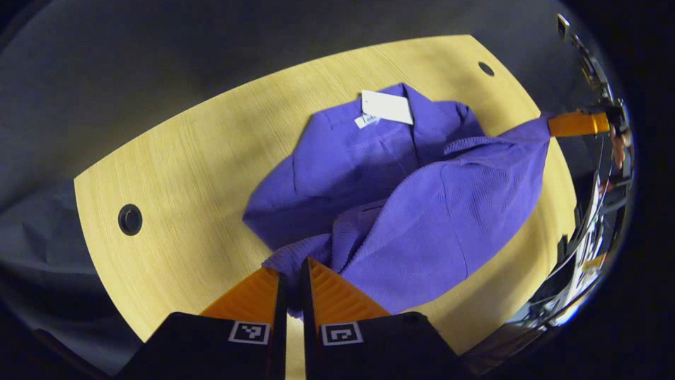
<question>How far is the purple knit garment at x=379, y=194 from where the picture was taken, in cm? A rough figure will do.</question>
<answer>31 centimeters</answer>
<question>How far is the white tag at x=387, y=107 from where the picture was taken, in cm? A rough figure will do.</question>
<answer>34 centimeters</answer>
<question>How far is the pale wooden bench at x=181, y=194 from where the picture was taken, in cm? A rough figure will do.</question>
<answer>28 centimeters</answer>
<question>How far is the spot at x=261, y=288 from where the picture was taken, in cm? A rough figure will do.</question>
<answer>10 centimeters</answer>
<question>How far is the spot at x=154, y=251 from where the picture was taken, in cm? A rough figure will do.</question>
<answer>25 centimeters</answer>
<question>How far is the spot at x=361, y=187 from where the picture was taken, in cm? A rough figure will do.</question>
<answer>31 centimeters</answer>
